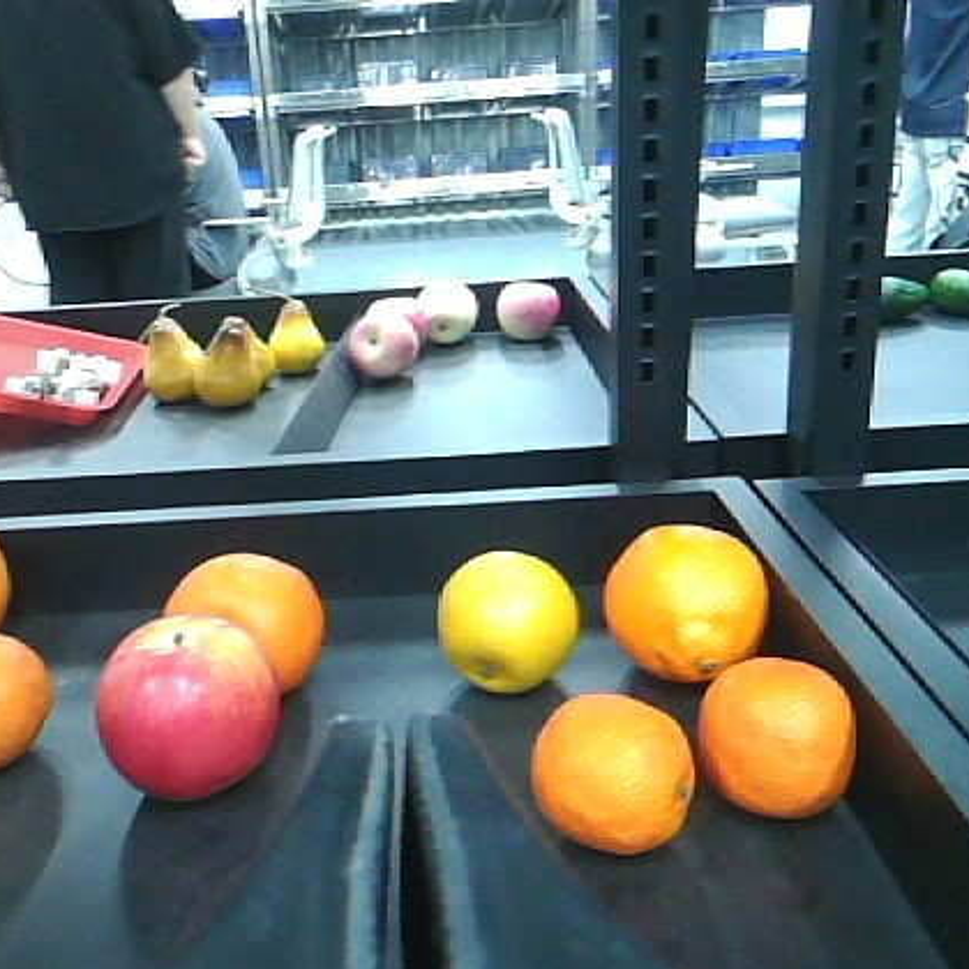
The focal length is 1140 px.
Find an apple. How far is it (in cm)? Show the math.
Pixel: (188, 686)
Edges: (106, 753), (264, 658)
Size in pixels = √((264 − 106)² + (753 − 658)²) = 184 px
Physical size ≈ 9.2 cm
Depth = focal length × physical size ÷ size in pixels = 1140 × 9.2 ÷ 184 = 57.0 cm
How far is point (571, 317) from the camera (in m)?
1.513
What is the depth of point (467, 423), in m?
1.206
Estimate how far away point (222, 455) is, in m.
1.148
